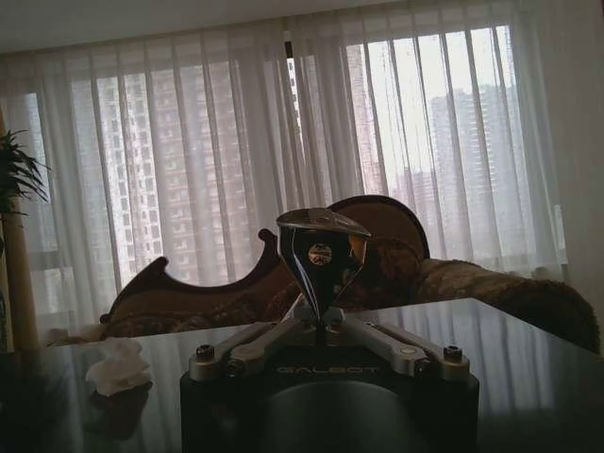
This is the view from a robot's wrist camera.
the spot at pixel (107, 30) depth from viewpoint = 2.20 meters
additional distance the spot at pixel (302, 175) beyond the spot at pixel (532, 342) = 2.08 meters
estimated 3D distance, the spot at pixel (532, 342) to the spot at pixel (491, 343) = 0.04 meters
more distant of the spot at pixel (313, 193) / the spot at pixel (491, 343) = the spot at pixel (313, 193)
Euclidean the spot at pixel (302, 175)–the spot at pixel (135, 250) = 1.24 meters
lens-to-spot at pixel (520, 159) distance = 2.48 meters
